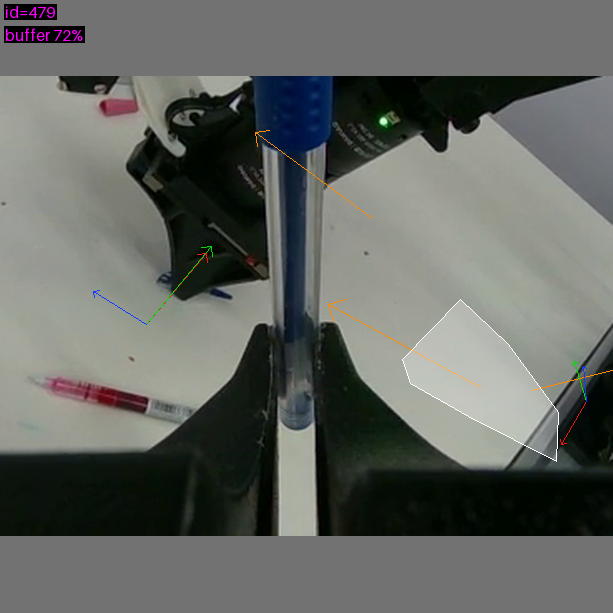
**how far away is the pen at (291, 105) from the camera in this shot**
Close to 0.085 m.

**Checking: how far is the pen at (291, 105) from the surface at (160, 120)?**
That's roughly 0.246 m.

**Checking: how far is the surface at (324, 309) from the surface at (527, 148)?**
About 0.489 m, straight-line.

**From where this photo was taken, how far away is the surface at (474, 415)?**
That's 0.477 m.

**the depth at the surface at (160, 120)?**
The camera is 0.312 m from the surface at (160, 120).

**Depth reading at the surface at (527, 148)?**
Looks like 0.828 m.

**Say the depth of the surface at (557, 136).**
Close to 0.796 m.

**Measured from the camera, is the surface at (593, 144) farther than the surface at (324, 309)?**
Yes.

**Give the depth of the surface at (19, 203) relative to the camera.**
Its depth is about 0.422 m.

